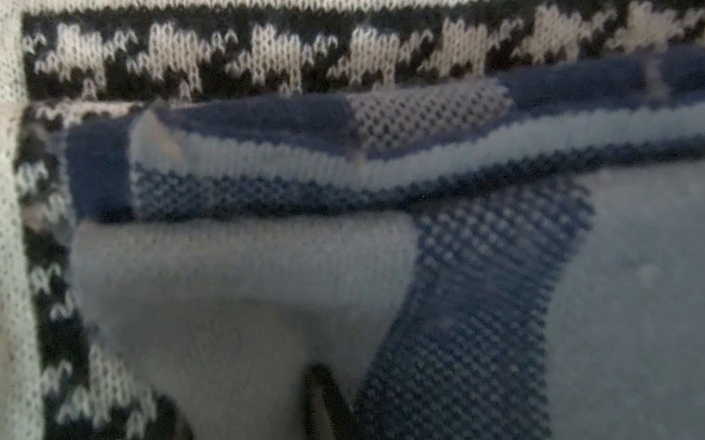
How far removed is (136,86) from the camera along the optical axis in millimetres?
107

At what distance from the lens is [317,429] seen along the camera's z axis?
81 mm

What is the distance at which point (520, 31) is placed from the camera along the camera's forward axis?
13.8 cm

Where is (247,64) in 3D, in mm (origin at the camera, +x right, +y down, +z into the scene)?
(-31, -42, 112)

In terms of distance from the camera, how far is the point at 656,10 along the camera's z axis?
0.478 ft

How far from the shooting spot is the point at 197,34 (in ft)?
0.36

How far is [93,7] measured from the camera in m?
0.10

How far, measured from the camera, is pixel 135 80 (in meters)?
0.11

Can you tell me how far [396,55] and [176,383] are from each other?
103 mm

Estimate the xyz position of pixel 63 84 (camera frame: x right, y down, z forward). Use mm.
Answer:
(-83, -36, 101)

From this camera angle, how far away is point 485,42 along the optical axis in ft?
0.45

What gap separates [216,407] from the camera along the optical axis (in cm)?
7.9

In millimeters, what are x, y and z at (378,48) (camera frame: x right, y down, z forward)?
(7, -49, 126)
